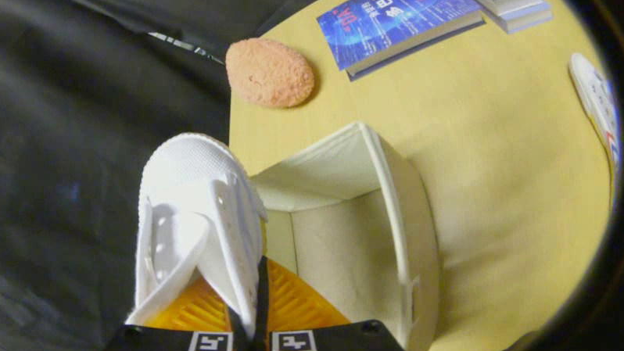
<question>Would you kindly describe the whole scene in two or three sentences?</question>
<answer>A gripper with orange fingers holds a white shoe next to an empty, open cream fabric box on a light yellow table. Around the box are books with blue covers, a rough pinkish-orange oval object and part of another white shoe at the right edge. Black fabric-like material fills the left side of the view.</answer>
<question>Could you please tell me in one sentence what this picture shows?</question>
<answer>A gripper with orange fingers is holding a white shoe beside an open, cream-coloured fabric box on a light yellow wooden surface.</answer>
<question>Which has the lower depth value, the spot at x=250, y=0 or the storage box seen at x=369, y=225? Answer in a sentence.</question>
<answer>The closer one is the storage box seen at x=369, y=225.</answer>
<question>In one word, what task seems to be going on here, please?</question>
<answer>Tidying</answer>
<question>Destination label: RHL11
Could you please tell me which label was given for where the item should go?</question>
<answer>The destination label is RHL11.</answer>
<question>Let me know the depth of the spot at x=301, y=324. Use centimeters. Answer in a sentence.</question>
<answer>The camera is 8.2 cm from the spot at x=301, y=324.</answer>
